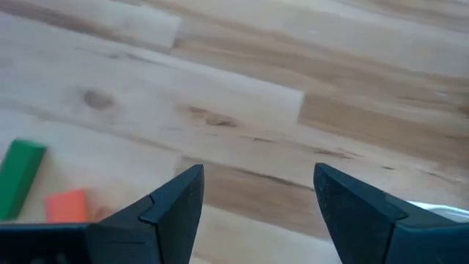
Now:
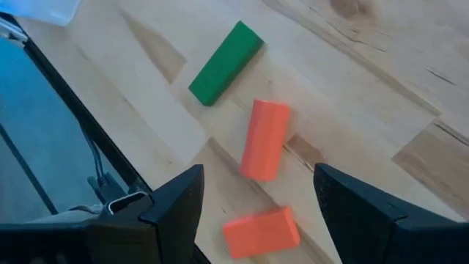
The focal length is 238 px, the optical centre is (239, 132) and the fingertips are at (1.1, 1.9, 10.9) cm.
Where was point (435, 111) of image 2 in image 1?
[177, 149]
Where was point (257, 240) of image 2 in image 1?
out of view
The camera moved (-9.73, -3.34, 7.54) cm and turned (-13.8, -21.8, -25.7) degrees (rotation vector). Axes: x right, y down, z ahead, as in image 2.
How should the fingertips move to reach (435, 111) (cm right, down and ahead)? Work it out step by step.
Same point in image 1: (177, 149)
Lens distortion: small
Corrected for the turn = (177, 149) rotated by (13.8, 21.8, 25.7) degrees = (278, 84)
Parallax in x = 278 − 435 = -157 px
Pixels from centre = 278 − 239 = 39 px
Depth = (focal length × move right − pixels from centre × move ahead) / parallax = (238 × (-9.73) − 39 × 7.54) / (-157) = (-2315.74 − 294.06) / (-157) = -2609.8 / (-157) = 16.6 cm
Right of the camera ≈ 13.9 cm
Down from the camera ≈ -1.4 cm
From the fingertips = (right, down, depth) − fingertips = (13.9, -1.4, 16.6) − (1.1, 1.9, 10.9) = (12.8, -3.3, 5.7) cm
Between the fingers? no
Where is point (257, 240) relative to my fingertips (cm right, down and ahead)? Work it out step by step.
Same point in image 1: out of view, so can't triangulate
Estimated depth ≈ 19.8 cm
Right of the camera = (x − centre x) × depth / focal length = (257 − 239) × 19.8 / 238 = 1.5 cm
Down from the camera = (y − centre y) × depth / focal length = (240 − 132) × 19.8 / 238 = 9.0 cm
From the fingertips = (right, down, depth) − fingertips = (1.5, 9.0, 19.8) − (1.1, 1.9, 10.9) = (0.4, 7.1, 8.9) cm
Between the fingers? no
